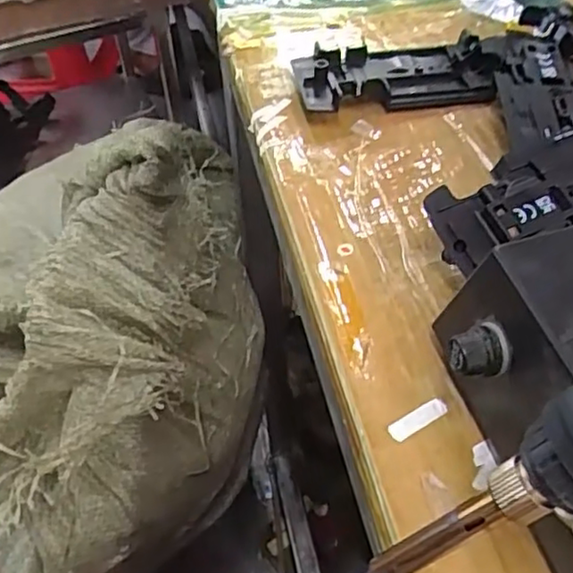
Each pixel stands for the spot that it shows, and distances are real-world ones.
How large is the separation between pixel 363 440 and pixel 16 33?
0.924m

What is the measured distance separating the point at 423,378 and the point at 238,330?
343 mm

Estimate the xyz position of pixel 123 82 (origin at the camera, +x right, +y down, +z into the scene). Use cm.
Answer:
(-35.5, -44.4, 143.7)

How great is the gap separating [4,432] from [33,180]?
0.369 metres

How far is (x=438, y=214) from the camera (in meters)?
0.238

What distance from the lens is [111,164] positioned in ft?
1.612

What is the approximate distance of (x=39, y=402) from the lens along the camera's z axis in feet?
1.383

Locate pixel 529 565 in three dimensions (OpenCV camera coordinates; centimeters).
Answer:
(6.6, 7.5, 17.9)

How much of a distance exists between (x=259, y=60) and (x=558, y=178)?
0.177 m

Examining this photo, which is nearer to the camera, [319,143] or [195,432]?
[319,143]

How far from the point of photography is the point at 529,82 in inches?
11.48

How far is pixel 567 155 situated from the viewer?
9.74 inches

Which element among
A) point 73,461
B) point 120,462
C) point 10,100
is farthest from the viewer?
point 10,100

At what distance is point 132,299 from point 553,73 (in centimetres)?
29.1

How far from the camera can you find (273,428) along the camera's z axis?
0.822 meters

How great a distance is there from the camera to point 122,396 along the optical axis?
437mm

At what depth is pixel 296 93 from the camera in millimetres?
316

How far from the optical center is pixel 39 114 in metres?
1.371

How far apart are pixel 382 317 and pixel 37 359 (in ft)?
0.829

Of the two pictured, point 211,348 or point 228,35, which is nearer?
point 228,35

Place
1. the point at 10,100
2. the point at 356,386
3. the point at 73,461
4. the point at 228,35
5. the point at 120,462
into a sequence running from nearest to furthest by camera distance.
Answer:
the point at 356,386, the point at 228,35, the point at 73,461, the point at 120,462, the point at 10,100

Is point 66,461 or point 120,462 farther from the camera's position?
point 120,462

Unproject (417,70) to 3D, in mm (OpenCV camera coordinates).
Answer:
(64, -105, 319)
